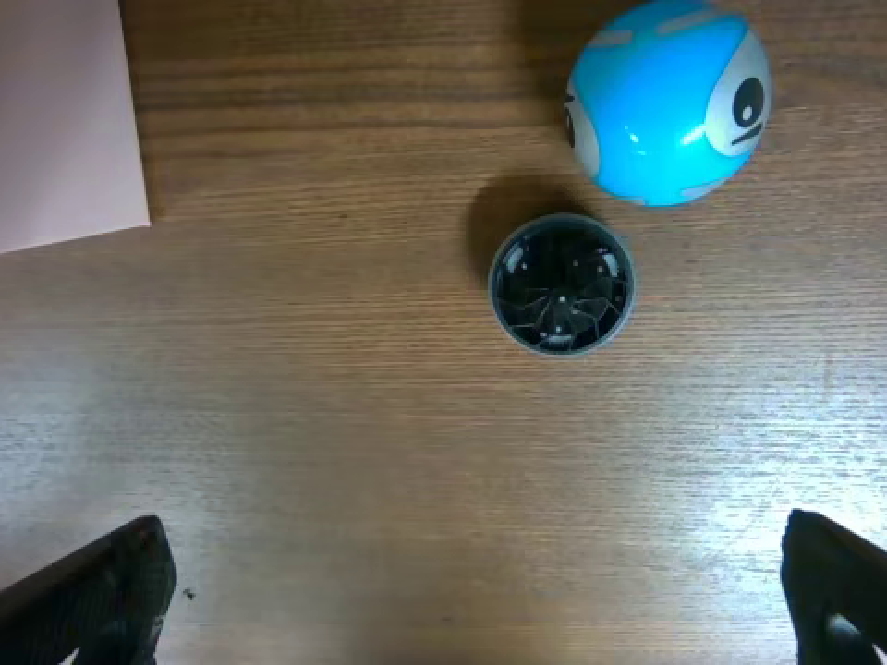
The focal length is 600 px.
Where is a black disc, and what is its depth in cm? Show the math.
Location: (562, 270)
Endpoints: (490, 284), (632, 284)
Span in the image = 632 - 490 = 142 px
Real span ~ 5.0 cm
Depth = focal length * real span / span in the image = 600 * 5.0 / 142 = 21.1 cm
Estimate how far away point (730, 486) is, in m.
0.256
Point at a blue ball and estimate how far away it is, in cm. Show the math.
Location: (669, 100)
Endpoints: (566, 102), (771, 102)
Span in the image = 771 - 566 = 205 px
Real span ~ 5.7 cm
Depth = focal length * real span / span in the image = 600 * 5.7 / 205 = 16.7 cm
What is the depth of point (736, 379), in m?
0.242
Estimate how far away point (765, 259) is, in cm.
22.7
